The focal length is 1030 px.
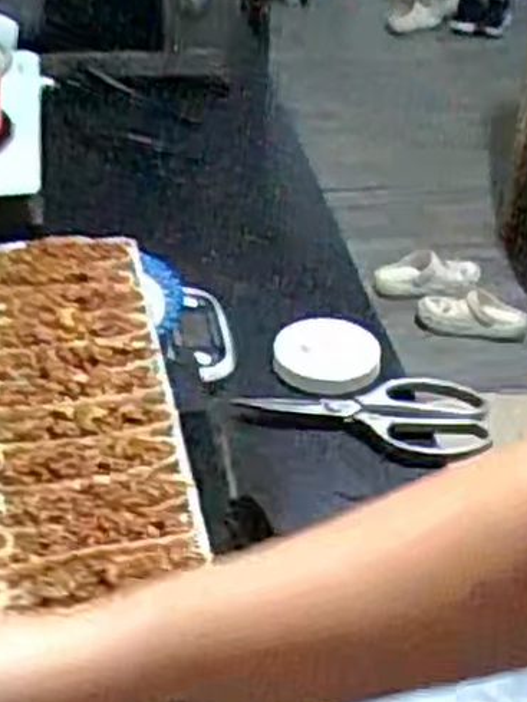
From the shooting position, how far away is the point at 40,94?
1.279 m

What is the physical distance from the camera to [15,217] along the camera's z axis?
106.6cm

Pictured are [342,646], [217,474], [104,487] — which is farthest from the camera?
[217,474]

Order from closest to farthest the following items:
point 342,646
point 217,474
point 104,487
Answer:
1. point 342,646
2. point 104,487
3. point 217,474

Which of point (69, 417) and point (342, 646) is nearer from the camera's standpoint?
point (342, 646)

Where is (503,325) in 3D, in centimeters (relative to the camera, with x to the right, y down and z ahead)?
(57.4, -5.9, 244.9)

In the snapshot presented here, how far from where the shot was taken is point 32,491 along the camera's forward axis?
56.6 cm

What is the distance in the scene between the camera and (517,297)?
2516 millimetres

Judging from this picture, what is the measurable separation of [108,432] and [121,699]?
0.294 m

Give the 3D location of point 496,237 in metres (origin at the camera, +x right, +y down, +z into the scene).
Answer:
(0.619, -0.296, 2.746)

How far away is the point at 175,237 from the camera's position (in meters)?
1.487

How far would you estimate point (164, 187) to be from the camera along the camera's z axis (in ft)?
4.722

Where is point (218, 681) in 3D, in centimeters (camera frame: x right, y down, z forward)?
(-1.5, 11.1, 33.7)

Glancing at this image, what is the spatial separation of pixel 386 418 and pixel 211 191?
2.328 feet

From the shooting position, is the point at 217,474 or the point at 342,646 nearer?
the point at 342,646

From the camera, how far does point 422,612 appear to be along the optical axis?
362 millimetres

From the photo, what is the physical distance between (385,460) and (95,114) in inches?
28.85

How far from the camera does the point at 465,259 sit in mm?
2625

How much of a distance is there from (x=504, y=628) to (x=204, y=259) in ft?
3.783

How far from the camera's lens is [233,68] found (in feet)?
4.852

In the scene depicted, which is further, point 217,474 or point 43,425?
point 217,474

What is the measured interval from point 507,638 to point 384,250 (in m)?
2.157

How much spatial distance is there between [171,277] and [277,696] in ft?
1.991
